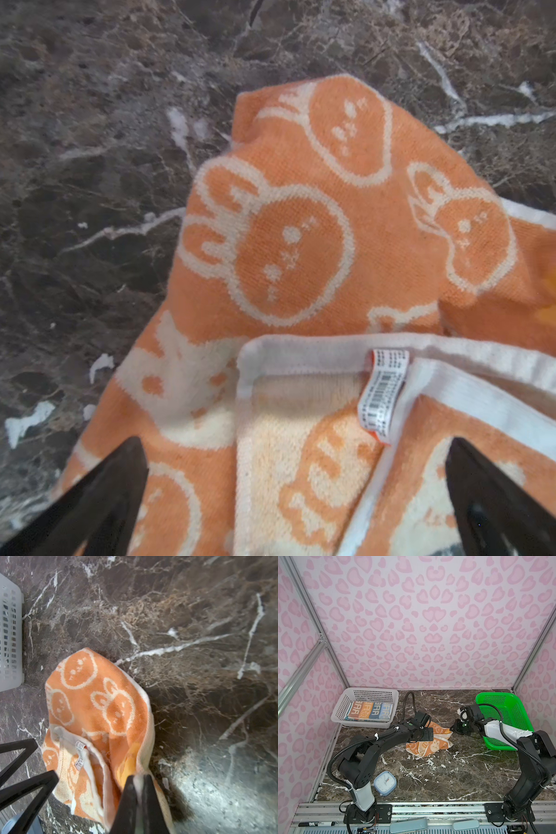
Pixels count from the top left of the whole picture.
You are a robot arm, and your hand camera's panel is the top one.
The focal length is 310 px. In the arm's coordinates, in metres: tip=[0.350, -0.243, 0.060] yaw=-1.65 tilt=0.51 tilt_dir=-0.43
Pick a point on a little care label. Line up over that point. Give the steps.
Little care label: pixel (384, 394)
Where the gripper would land: (276, 419)
Error right in the picture ~ 0.042 m
Error up in the picture ~ 0.008 m
Picture right, in the arm's axes = (cos(yaw), sin(yaw)) = (cos(-1.65), sin(-1.65)) = (-0.079, -0.997)
Picture up, in the arm's axes = (-sin(yaw), cos(yaw)) = (0.997, -0.079)
Move = error right * picture right + error up * picture up = 0.042 * (-0.079, -0.997) + 0.008 * (0.997, -0.079) = (0.005, -0.043) m
Target = tip + move = (0.350, -0.243) + (0.005, -0.043) = (0.355, -0.286) m
Length of the move = sqrt(0.005**2 + (-0.043)**2) = 0.043 m
Already lined up (within 0.02 m)? 0.043 >= 0.02, so no
